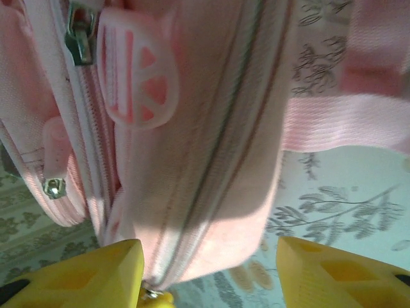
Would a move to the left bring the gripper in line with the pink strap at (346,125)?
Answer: Nope.
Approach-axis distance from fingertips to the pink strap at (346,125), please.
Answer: 0.049 m.
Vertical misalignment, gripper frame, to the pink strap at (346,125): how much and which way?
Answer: Up by 0.032 m.
